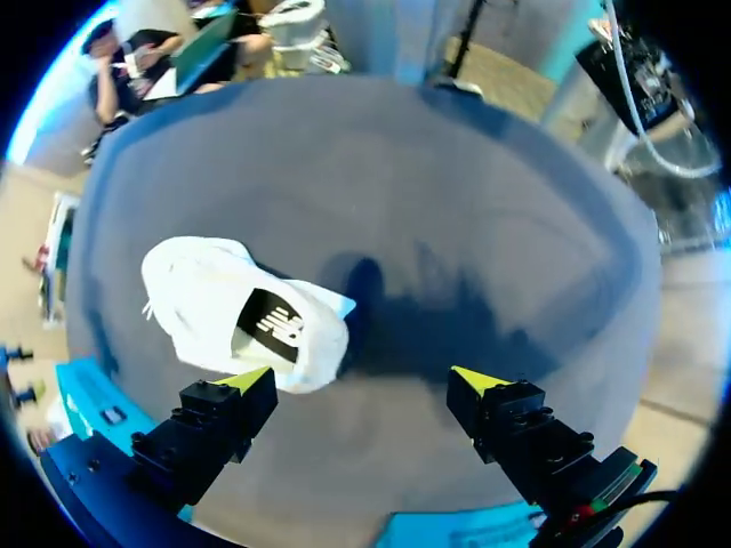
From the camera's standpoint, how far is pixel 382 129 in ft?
0.877

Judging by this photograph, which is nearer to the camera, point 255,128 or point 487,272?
point 487,272

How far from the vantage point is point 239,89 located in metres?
0.285

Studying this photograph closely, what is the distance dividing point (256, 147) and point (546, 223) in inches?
16.15

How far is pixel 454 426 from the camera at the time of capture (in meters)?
0.242

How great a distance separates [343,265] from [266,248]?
0.094 m

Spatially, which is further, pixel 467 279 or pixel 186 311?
pixel 467 279

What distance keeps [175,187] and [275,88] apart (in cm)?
22.7

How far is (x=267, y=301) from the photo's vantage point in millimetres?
221

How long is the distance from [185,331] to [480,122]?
43.9 cm

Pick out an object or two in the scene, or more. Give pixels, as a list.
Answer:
- shoe (241, 314)

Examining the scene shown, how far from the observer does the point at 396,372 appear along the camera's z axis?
250 mm

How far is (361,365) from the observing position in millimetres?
253

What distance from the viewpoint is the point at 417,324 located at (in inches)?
9.96

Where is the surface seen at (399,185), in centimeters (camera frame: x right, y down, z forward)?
(4.1, -10.8, 26.2)

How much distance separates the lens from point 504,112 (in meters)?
0.263

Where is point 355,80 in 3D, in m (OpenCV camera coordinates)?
(-0.012, -0.301, 0.274)

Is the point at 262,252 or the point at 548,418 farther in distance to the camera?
the point at 262,252
